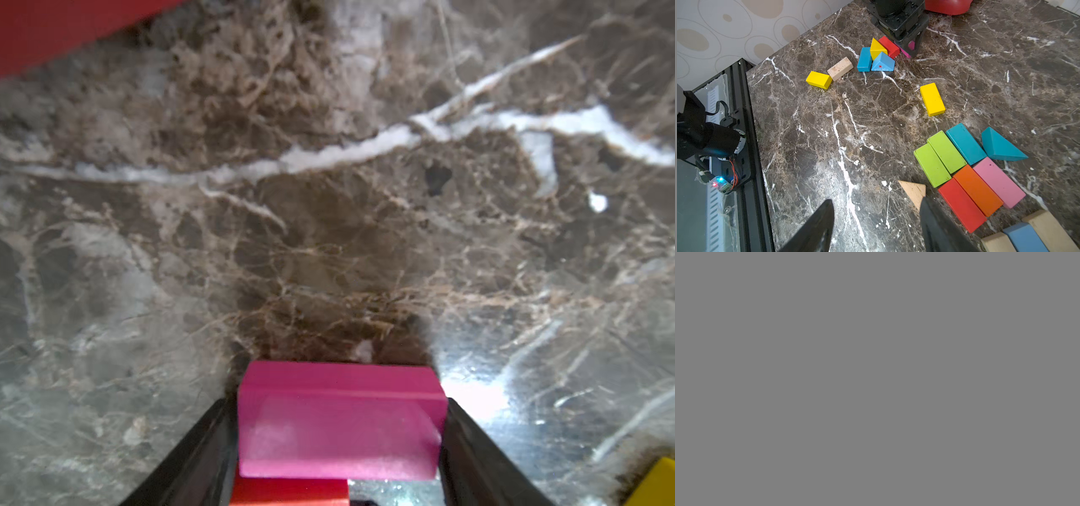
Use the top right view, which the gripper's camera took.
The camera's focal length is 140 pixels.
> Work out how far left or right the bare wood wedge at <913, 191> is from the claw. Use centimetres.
5.1 to the right
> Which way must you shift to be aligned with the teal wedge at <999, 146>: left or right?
right
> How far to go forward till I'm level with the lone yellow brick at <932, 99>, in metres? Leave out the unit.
0.197
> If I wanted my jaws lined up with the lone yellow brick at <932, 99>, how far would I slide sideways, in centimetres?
10.0 to the right
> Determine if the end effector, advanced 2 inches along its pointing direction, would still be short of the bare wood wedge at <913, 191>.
yes
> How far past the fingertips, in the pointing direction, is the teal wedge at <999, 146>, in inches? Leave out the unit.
4.2
